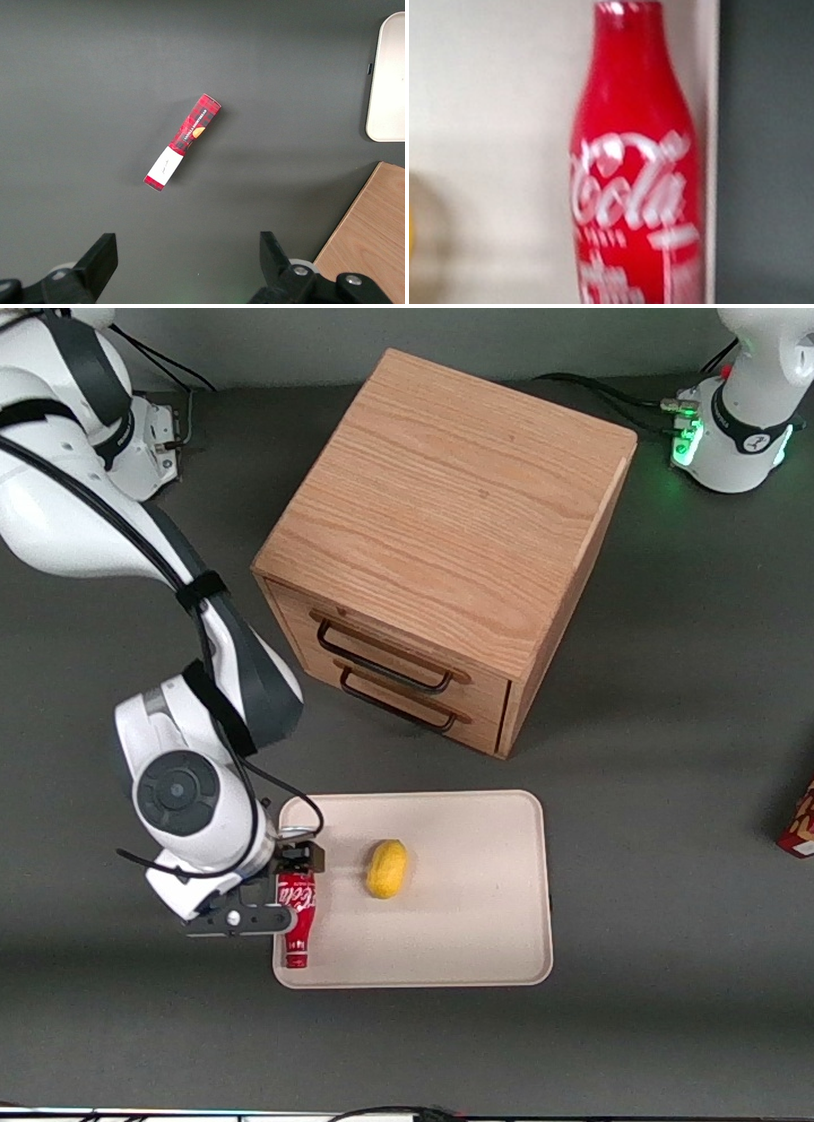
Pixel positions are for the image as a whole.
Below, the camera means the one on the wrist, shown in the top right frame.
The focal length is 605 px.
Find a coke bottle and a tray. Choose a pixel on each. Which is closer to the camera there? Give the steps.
Coke bottle: at (634, 188), depth ≈ 22.7 cm
Tray: at (420, 40), depth ≈ 27.1 cm
Comparison: 22.7 < 27.1
Answer: coke bottle
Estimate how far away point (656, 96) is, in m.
0.23
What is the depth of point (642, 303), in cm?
23.2
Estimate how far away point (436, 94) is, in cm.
27.3
